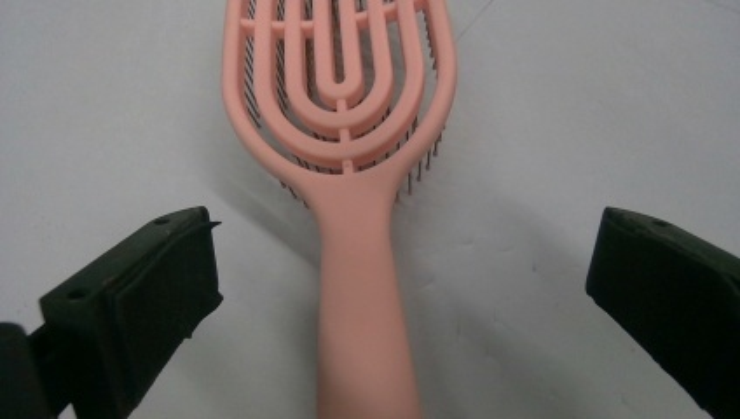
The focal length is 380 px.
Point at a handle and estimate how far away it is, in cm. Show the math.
Pixel: (365, 367)
Edges: (320, 309), (402, 309)
Size in the image = 402 − 320 = 82 px
True size ≈ 2.1 cm
Depth = focal length × true size ÷ size in the image = 380 × 2.1 ÷ 82 = 9.7 cm
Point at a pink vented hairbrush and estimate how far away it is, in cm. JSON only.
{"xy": [341, 133], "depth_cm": 11.5}
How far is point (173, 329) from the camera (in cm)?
7.2
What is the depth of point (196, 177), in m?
0.140
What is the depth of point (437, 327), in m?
0.122
